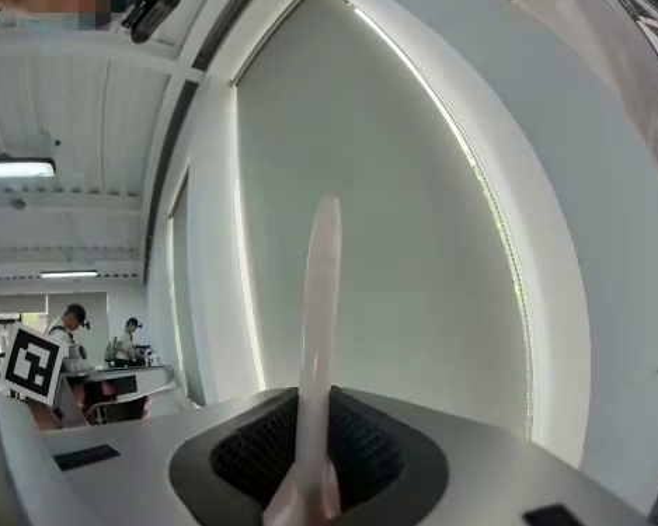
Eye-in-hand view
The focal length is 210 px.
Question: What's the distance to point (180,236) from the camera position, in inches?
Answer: 76.8 in.

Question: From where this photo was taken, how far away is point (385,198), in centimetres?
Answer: 43.1 cm.

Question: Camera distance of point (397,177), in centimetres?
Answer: 41.4 cm.

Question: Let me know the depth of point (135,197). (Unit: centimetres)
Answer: 224.1 cm.

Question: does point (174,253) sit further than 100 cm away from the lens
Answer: Yes.

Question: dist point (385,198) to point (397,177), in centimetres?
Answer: 5.0 cm.

